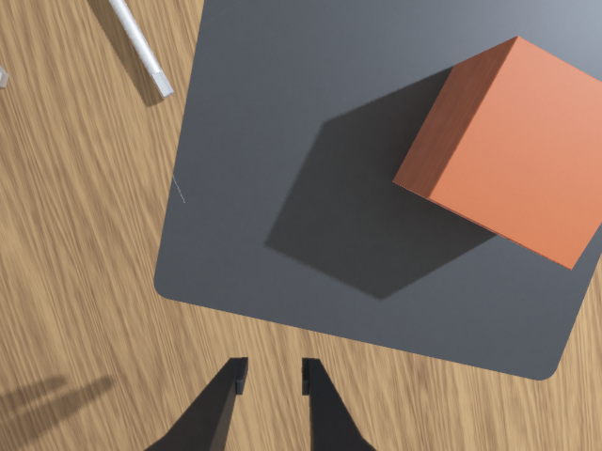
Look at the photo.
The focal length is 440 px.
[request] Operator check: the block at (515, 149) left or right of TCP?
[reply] right
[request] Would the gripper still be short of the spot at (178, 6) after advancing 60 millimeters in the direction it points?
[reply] yes
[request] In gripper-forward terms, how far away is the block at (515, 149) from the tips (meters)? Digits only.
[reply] 0.024
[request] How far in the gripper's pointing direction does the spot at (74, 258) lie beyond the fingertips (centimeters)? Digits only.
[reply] 8.3
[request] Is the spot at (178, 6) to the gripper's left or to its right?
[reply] left
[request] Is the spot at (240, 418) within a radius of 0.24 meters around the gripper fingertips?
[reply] yes
